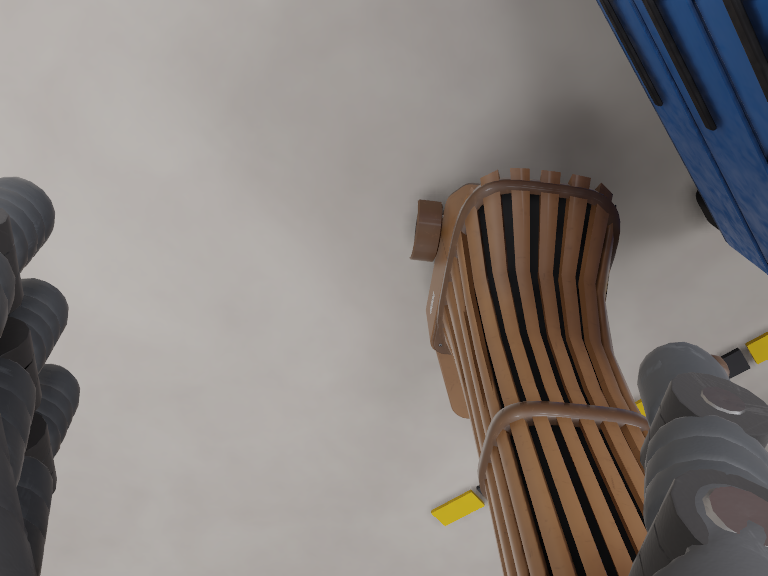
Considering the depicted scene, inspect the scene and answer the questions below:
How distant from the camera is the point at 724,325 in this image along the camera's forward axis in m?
1.596

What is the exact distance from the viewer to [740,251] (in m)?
1.226

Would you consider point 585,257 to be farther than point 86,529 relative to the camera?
No

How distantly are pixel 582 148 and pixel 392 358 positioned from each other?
29.32 inches

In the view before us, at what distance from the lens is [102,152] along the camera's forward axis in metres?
1.357

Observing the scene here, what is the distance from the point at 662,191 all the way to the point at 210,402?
1.359m

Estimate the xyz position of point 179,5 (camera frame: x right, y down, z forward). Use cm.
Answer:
(-42.9, -59.3, 121.2)

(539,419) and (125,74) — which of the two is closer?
(539,419)

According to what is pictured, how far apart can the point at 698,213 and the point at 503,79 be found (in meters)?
0.607

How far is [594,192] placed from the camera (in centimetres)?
112.7

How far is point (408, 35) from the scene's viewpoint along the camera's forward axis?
1242mm

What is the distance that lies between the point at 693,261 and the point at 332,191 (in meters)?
0.950

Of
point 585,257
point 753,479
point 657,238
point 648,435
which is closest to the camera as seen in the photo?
point 753,479

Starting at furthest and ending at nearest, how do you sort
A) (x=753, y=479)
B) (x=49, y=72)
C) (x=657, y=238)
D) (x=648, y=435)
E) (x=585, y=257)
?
(x=657, y=238), (x=49, y=72), (x=585, y=257), (x=648, y=435), (x=753, y=479)

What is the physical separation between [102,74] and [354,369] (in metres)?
0.965

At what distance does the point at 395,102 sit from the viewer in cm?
130.8

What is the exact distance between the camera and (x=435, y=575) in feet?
6.870

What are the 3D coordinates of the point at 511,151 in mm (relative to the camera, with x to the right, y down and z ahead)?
(301, -322, 1363)

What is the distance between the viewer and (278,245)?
1473 millimetres

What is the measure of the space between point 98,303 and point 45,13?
0.705 meters

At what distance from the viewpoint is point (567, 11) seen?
1.222 metres

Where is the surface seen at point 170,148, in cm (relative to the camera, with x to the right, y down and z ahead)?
(-50.0, -32.7, 135.4)

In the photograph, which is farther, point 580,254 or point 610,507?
point 580,254
